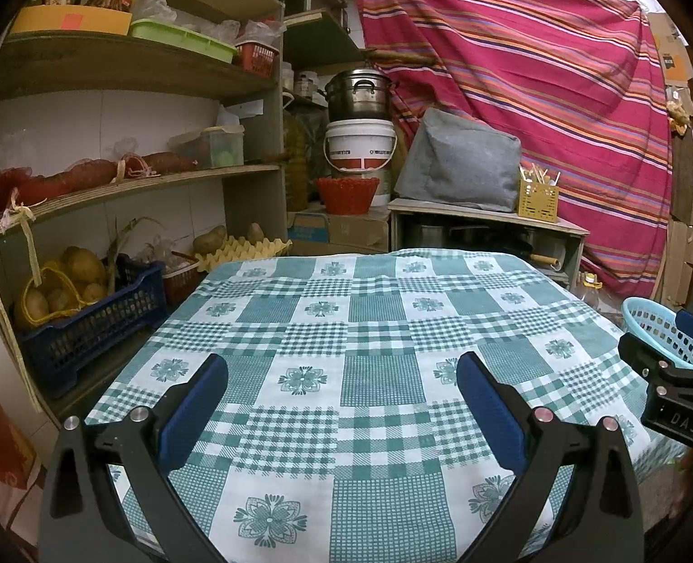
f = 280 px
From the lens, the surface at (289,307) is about 0.42 meters away.
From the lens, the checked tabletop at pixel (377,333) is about 0.36 meters away.
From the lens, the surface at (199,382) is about 0.09 meters away.
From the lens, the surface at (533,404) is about 0.21 meters away.
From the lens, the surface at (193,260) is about 0.63 meters away.
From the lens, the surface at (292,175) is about 1.02 meters away.
